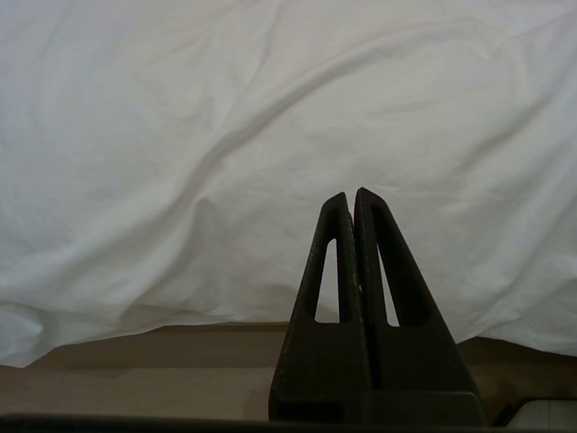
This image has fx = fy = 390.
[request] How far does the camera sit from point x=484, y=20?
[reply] Its depth is about 32.6 cm.
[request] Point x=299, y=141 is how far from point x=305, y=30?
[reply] About 10.2 cm, straight-line.
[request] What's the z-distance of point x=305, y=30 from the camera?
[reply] I'd say 32.2 cm.
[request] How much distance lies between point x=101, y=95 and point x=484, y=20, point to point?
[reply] Estimated: 32.4 cm.
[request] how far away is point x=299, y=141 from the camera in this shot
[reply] Around 29.0 cm.
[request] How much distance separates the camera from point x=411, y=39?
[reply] It's roughly 30.4 cm from the lens.
